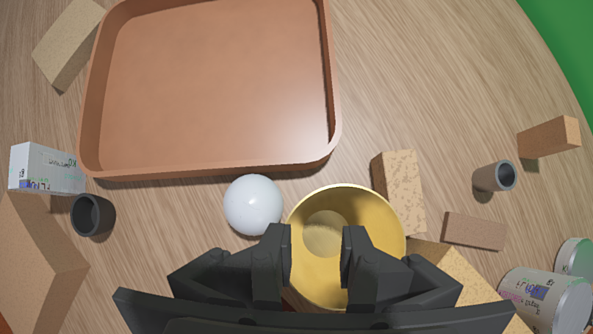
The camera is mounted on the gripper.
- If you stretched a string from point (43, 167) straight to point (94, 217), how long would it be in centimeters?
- 9.0cm.
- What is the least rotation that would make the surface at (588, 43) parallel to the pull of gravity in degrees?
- 0°.
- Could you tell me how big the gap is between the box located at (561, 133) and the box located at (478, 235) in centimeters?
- 9.2cm.
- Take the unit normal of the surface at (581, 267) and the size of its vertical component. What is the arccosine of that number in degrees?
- 0°.
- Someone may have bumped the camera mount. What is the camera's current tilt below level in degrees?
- 81°.
